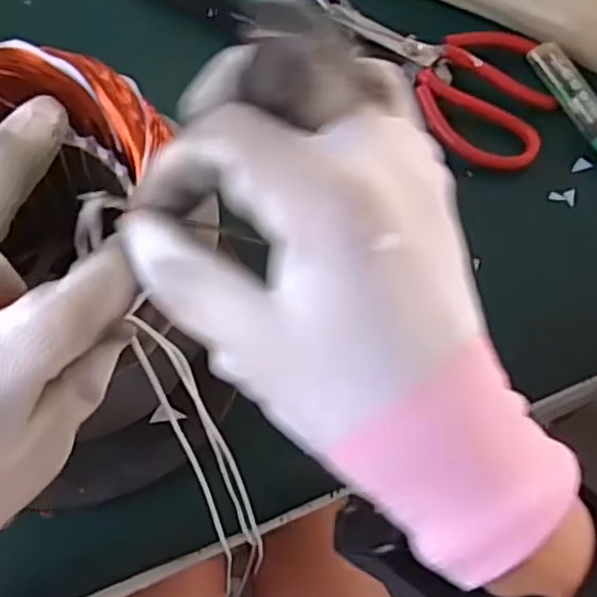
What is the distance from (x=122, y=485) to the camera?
34.7 cm

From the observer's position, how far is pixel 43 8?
0.480 meters

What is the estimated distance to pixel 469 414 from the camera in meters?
0.188

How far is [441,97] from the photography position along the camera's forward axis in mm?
463

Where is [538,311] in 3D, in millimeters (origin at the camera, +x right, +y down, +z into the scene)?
(158, 10, 491)

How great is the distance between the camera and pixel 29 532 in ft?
1.080

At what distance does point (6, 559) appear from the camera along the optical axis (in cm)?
32.0

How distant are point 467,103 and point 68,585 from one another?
36.6 centimetres

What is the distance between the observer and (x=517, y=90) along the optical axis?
1.541ft

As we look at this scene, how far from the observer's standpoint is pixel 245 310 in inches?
7.40

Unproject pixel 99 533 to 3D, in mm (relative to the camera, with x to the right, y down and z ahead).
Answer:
(-103, 121, 348)

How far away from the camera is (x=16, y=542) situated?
1.066ft

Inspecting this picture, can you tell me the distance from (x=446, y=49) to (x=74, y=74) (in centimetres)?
27.7

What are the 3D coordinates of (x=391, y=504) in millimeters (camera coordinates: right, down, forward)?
(24, 55, 189)

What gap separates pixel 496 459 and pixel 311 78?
0.109m

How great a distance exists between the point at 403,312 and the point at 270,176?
0.156ft
